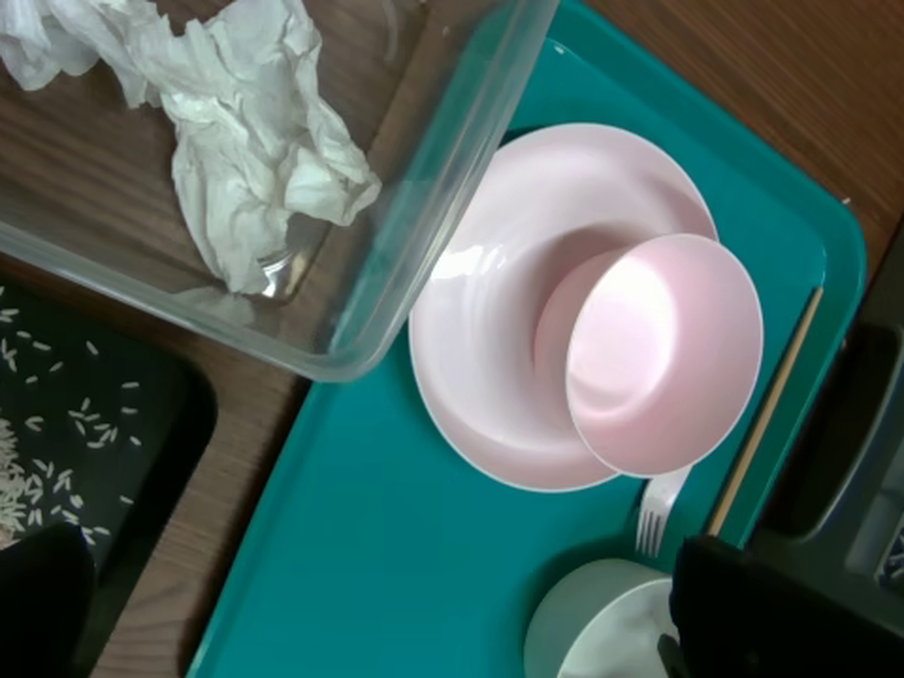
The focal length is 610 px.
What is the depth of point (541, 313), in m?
0.321
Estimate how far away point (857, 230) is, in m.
0.374
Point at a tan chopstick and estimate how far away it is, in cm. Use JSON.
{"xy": [810, 309], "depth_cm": 38.7}
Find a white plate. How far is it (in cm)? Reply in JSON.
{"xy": [584, 191], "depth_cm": 31.7}
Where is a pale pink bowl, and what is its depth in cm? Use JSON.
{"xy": [652, 317], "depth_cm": 34.2}
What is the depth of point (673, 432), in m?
0.327
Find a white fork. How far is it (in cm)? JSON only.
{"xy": [656, 500], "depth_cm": 36.4}
